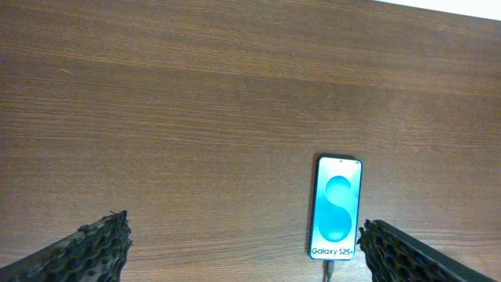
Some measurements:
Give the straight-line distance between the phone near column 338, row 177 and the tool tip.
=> 0.332 m
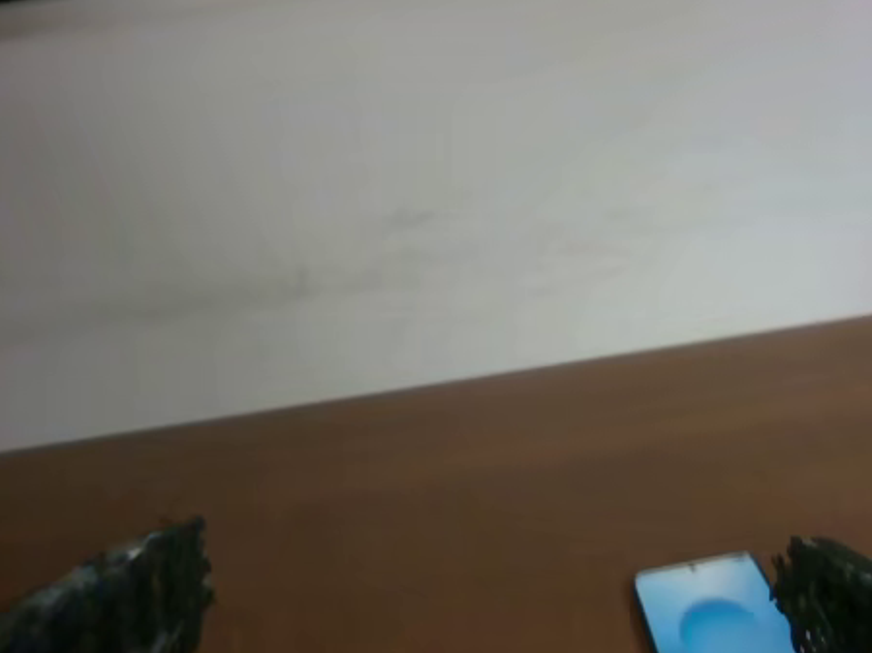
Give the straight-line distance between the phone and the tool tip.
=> 0.290 m
